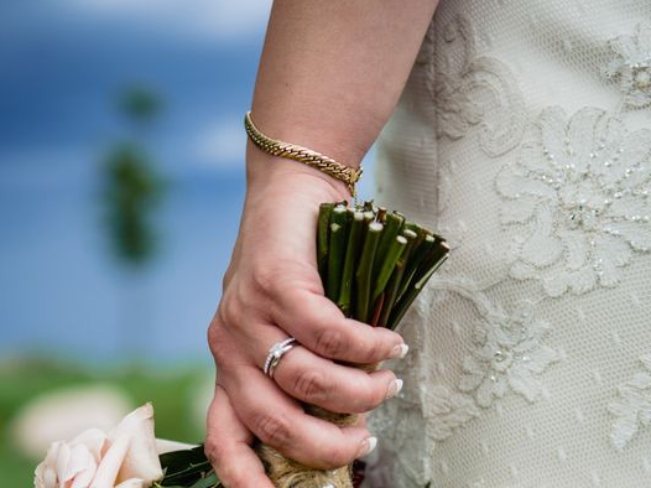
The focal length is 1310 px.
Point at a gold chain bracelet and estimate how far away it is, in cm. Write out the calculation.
Location: (303, 156)
Opposite edges: (245, 129), (358, 180)
Apparent size = sqrt((358 - 245)^2 + (180 - 129)^2) = 124 px
Real size ≈ 6.0 cm
Depth = focal length * real size / apparent size = 1310 * 6.0 / 124 = 63.4 cm
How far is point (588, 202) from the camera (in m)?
0.63
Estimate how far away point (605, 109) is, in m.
0.64
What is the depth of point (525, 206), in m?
0.64
